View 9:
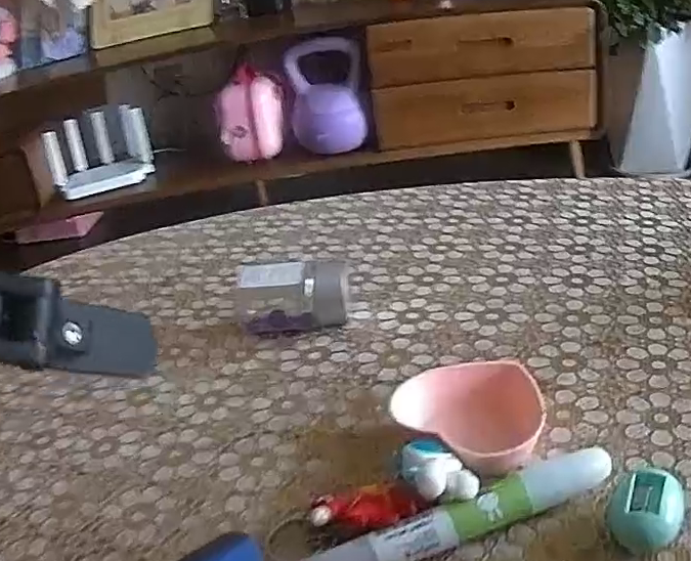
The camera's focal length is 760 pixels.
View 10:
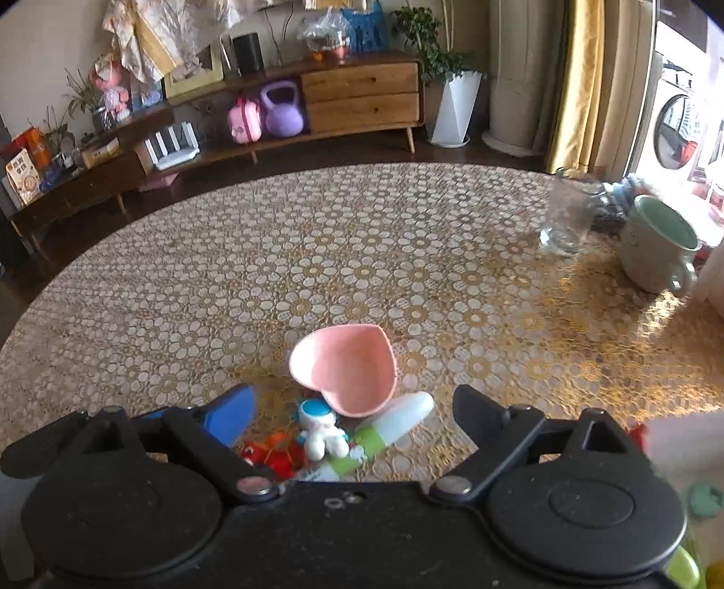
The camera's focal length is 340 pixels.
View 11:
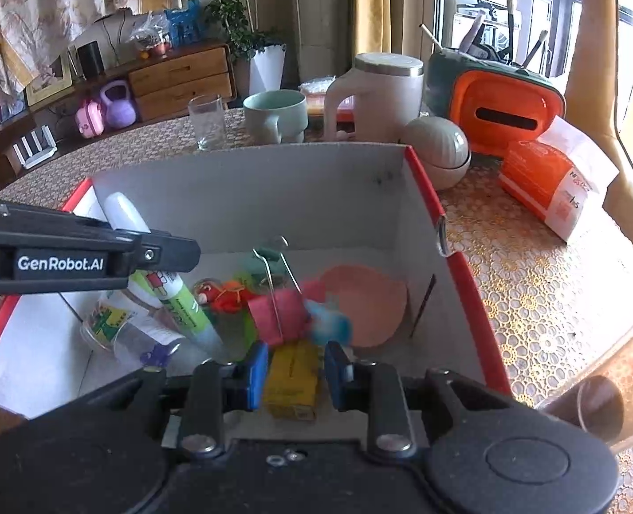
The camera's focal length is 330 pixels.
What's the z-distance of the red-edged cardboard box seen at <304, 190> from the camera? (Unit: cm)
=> 26.4 cm or so.
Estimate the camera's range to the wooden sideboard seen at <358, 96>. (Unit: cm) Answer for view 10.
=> I'd estimate 126.6 cm.
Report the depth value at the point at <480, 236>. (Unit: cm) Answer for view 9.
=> 54.7 cm, roughly.
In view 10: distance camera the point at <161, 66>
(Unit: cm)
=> I'd estimate 112.9 cm.
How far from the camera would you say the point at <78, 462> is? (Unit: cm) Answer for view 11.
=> That's 3.9 cm.
